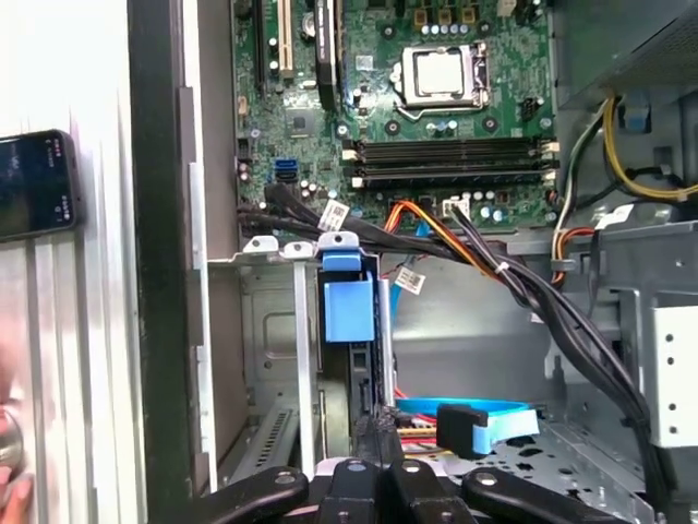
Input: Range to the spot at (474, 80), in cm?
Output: I'd say 33 centimeters.
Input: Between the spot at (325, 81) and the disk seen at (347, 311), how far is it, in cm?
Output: The distance is about 15 centimeters.
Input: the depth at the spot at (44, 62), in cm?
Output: Looks like 34 centimeters.
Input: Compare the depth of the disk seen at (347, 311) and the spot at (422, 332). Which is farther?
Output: The more distant is the spot at (422, 332).
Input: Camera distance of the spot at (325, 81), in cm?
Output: Roughly 26 centimeters.
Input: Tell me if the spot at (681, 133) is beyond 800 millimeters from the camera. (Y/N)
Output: N
